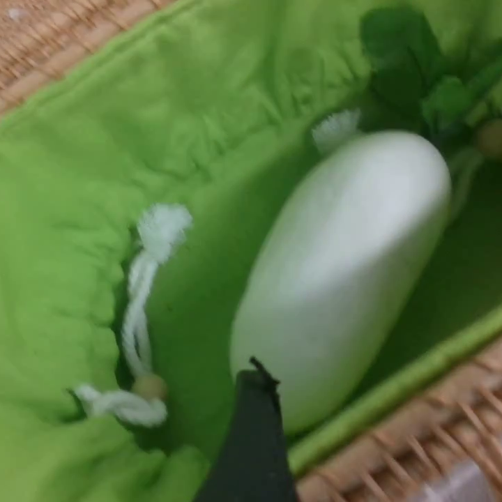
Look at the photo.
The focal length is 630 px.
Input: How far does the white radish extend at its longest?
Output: 95mm.
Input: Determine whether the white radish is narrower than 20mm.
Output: No.
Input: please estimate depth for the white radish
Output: 205mm.
